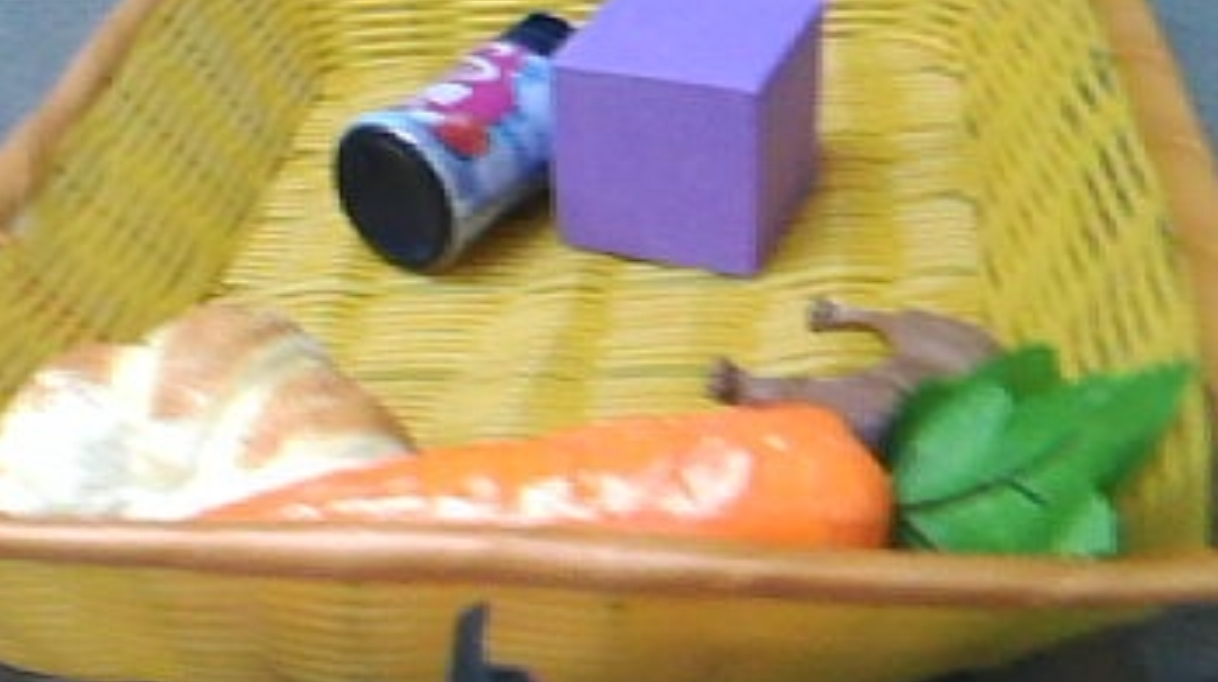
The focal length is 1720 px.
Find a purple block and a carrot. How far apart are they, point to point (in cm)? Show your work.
Purple block: pixel (691, 78), depth ≈ 44.9 cm
Carrot: pixel (778, 473), depth ≈ 29.6 cm
Difference in the image plane ≈ 9.2 cm
Depth difference = 44.9 - 29.6 = 15.3 cm
Total distance = √(difference in the image plane² + depth difference²) = √(9.2² + 15.3²) = 17.9 cm
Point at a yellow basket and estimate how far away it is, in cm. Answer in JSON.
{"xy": [1020, 176], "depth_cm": 45.7}
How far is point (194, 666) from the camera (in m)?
0.33
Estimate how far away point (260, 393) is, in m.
0.36
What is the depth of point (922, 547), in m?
0.30
